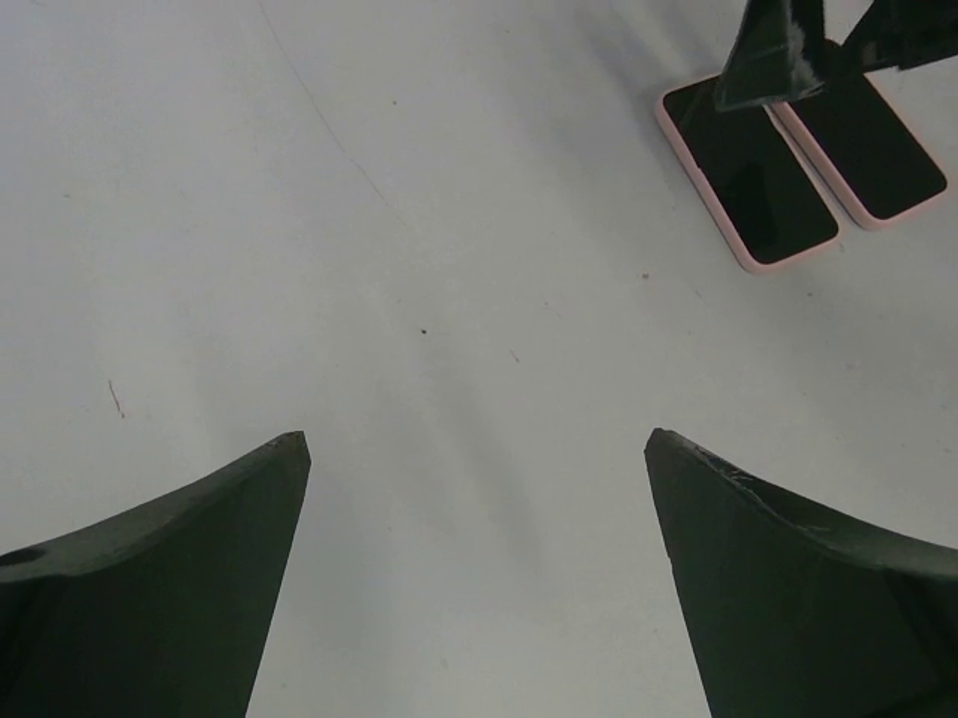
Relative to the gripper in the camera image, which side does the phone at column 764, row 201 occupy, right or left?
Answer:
right
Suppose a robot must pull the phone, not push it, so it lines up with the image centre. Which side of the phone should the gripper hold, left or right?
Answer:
left
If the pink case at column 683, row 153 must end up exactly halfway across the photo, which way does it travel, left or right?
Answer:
left
